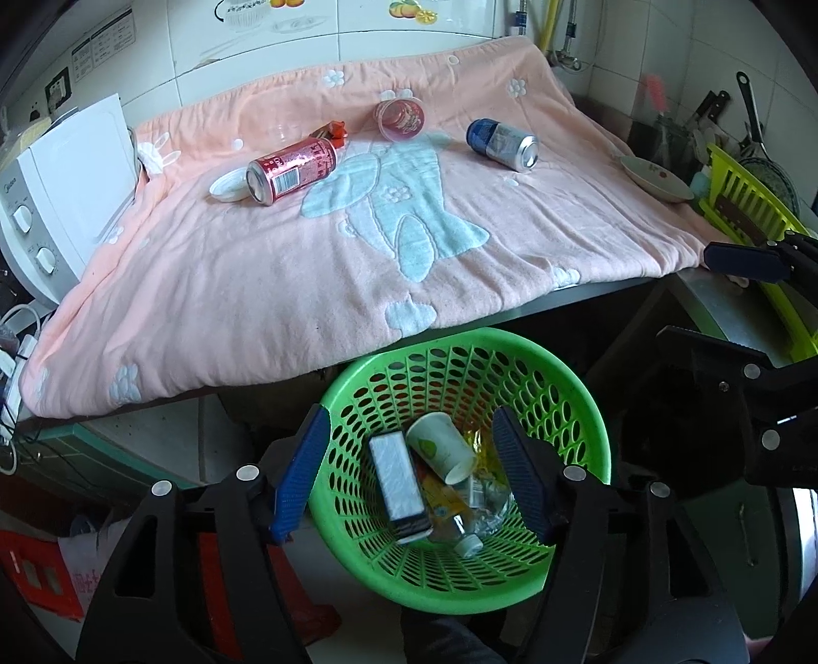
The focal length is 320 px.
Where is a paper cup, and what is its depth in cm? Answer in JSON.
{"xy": [441, 446], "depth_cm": 37.6}
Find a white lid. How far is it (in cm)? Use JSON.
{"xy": [227, 187], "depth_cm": 38.5}
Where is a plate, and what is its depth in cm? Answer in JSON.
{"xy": [654, 179], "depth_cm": 46.9}
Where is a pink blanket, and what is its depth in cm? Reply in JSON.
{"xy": [256, 285], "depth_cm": 25.7}
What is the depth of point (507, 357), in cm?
31.9
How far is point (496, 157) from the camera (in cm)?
41.6
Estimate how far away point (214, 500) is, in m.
0.062
